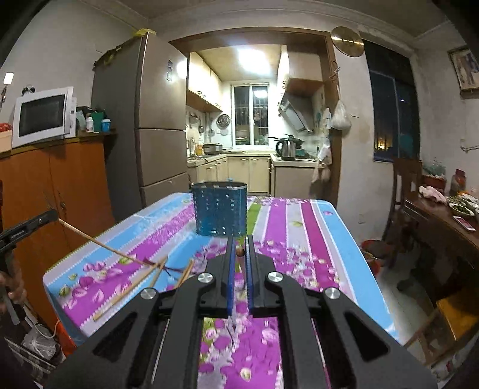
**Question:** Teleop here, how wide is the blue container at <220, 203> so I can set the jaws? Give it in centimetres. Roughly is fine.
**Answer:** 14 cm

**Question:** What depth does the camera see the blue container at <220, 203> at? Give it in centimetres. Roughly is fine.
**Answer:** 47 cm

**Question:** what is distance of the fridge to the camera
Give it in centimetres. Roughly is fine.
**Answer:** 81 cm

